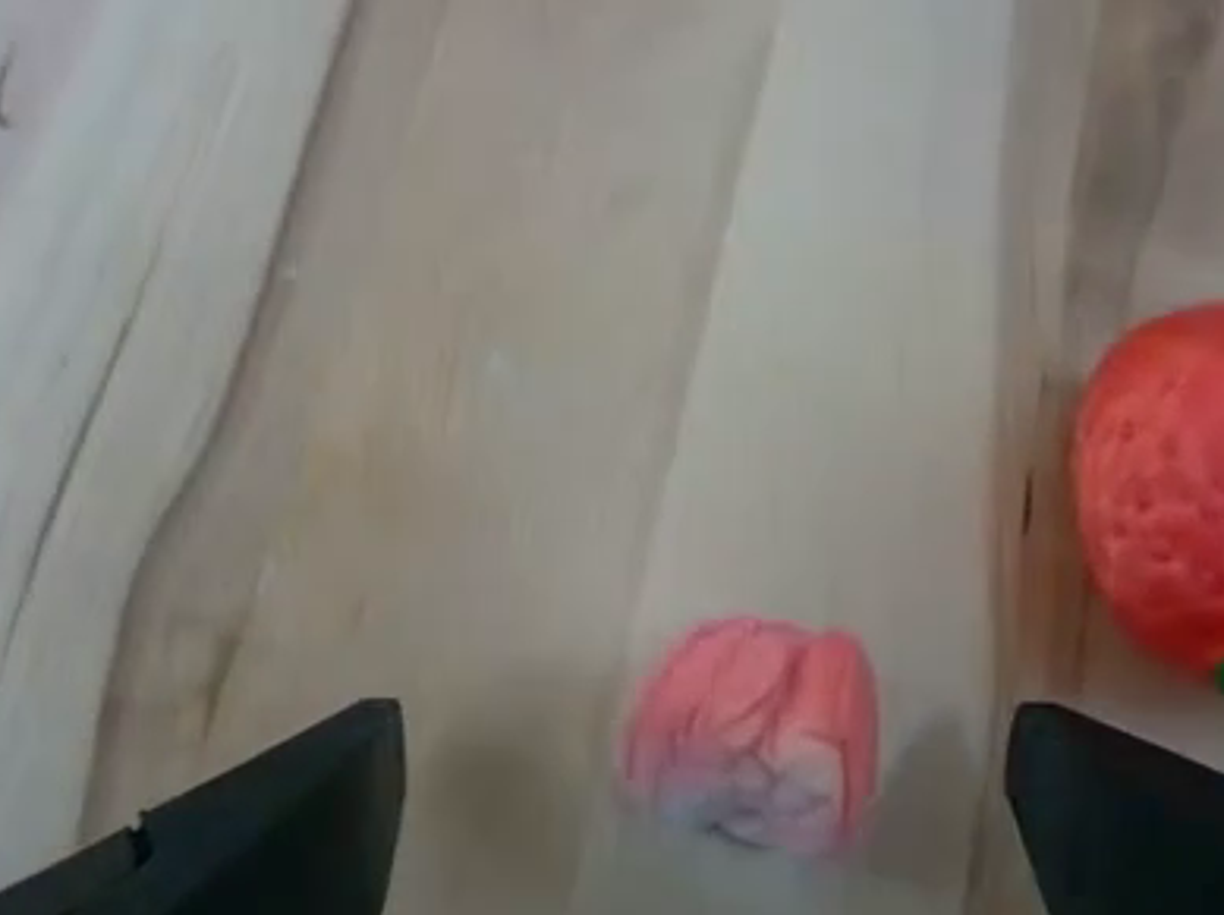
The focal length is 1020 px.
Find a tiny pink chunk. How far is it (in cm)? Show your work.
Location: (753, 718)
Edge pixels: (638, 707), (875, 754)
Apparent size = √((875 - 638)² + (754 - 707)²) = 242 px
True size ≈ 2.5 cm
Distance = focal length · true size / apparent size = 1020 · 2.5 / 242 = 10.5 cm
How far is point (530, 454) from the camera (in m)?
0.123
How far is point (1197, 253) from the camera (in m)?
0.137
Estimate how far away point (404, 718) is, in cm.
11.5
